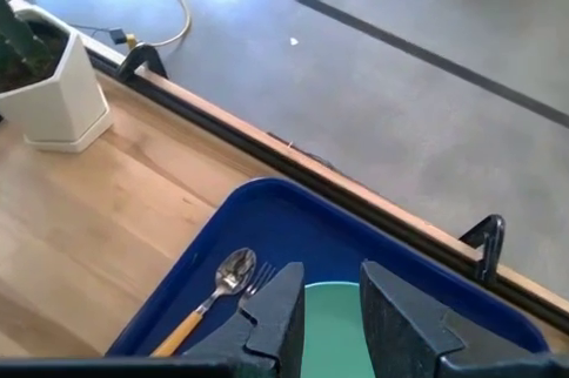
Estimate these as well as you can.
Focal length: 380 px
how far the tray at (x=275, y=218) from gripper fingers 41.6 cm.
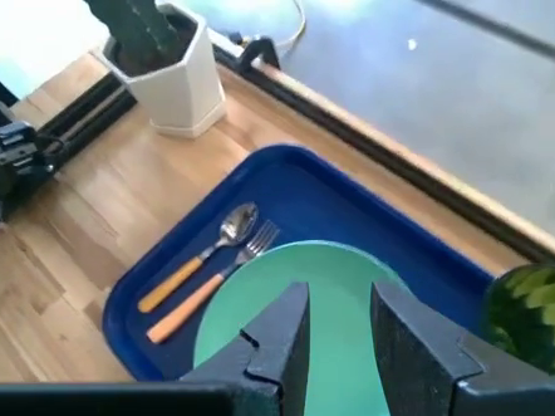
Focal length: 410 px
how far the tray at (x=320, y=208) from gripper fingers 43.8 cm.
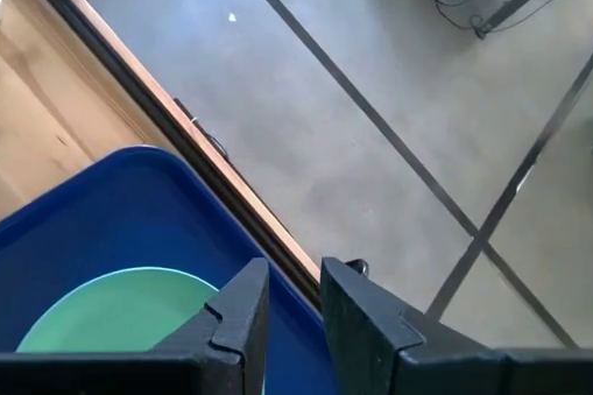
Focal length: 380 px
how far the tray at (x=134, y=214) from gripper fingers 38.7 cm.
